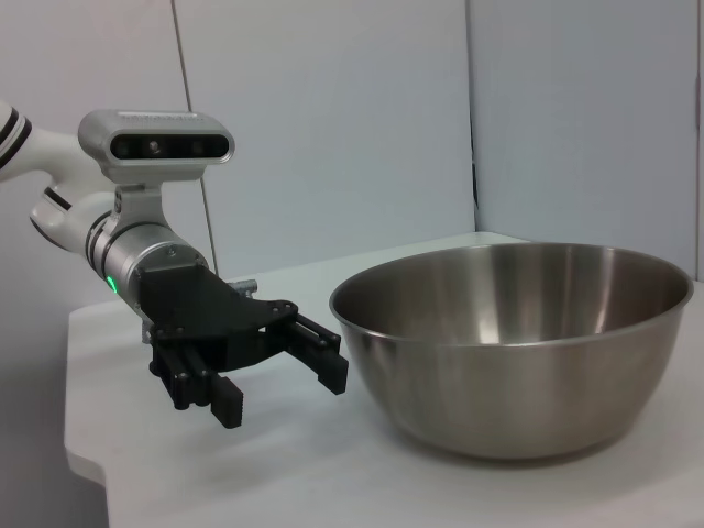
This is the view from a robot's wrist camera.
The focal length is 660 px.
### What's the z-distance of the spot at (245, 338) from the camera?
39.5 cm

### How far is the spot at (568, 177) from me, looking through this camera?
83.6 cm

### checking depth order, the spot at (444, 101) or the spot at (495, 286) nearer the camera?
the spot at (495, 286)

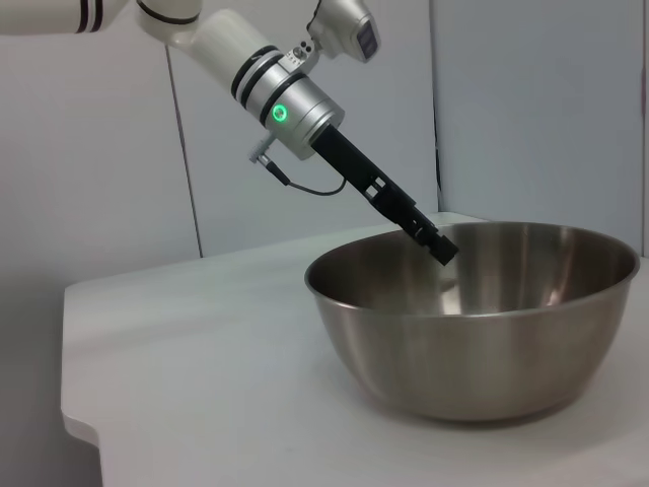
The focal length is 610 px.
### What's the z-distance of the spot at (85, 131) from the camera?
79.9 cm

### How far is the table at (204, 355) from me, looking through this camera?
54.0 cm

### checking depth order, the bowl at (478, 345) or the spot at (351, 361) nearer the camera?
the bowl at (478, 345)

